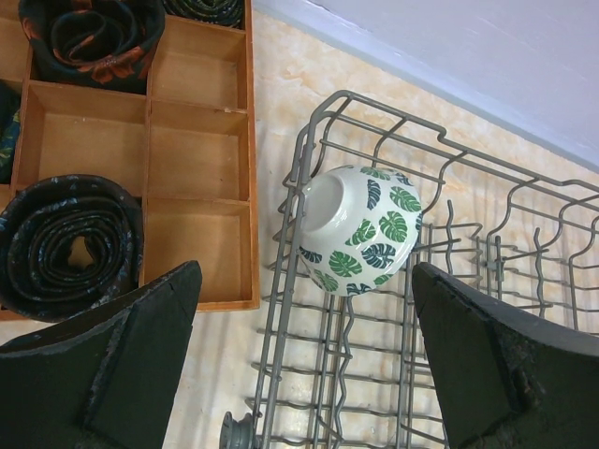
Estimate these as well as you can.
the spot at pixel (132, 230) camera depth: 25 cm.
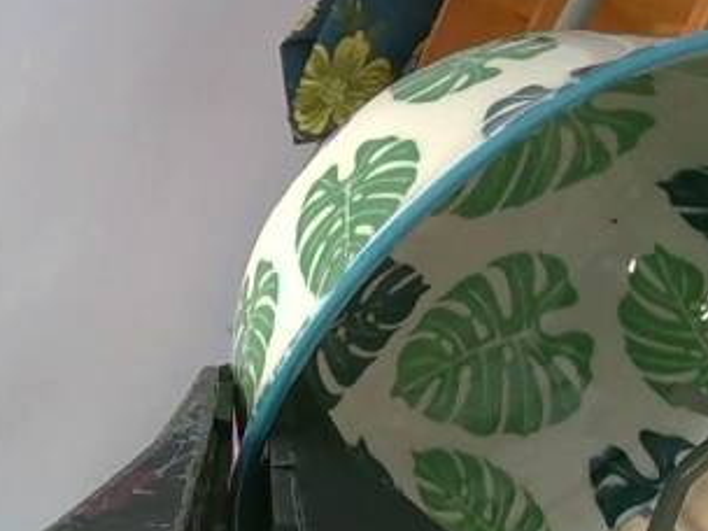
the spot at pixel (483, 282) camera depth: 18 cm.
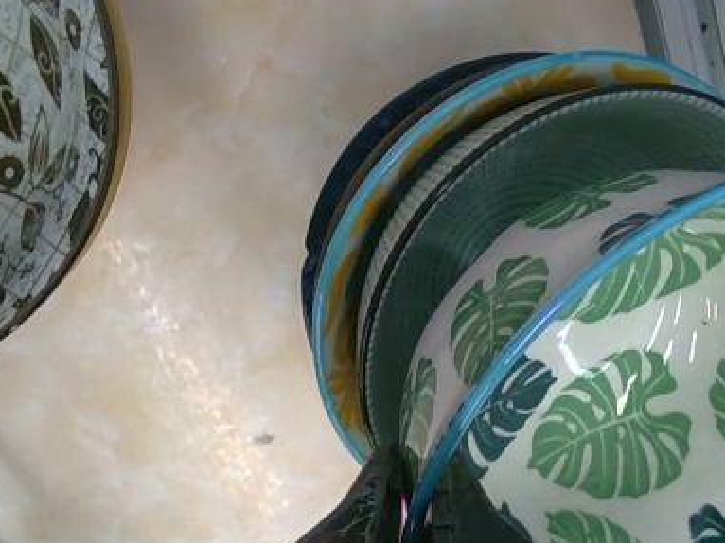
the spot at pixel (70, 286) camera depth: 24 cm.
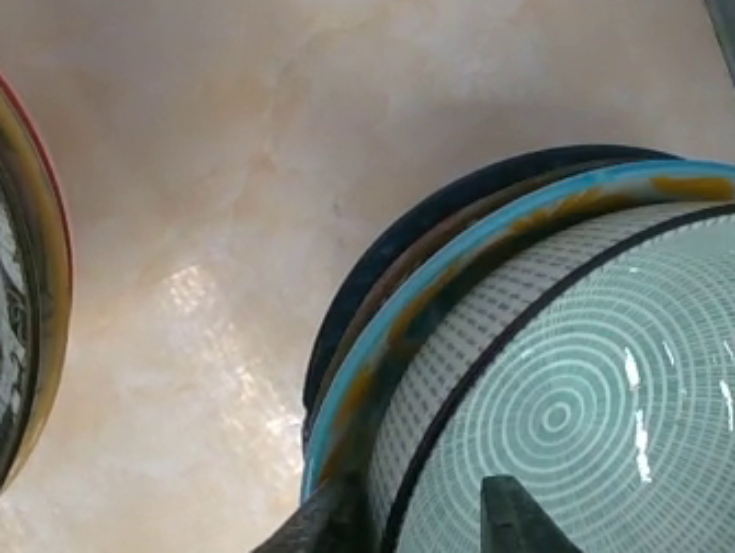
the spot at pixel (652, 279) camera depth: 16 cm.
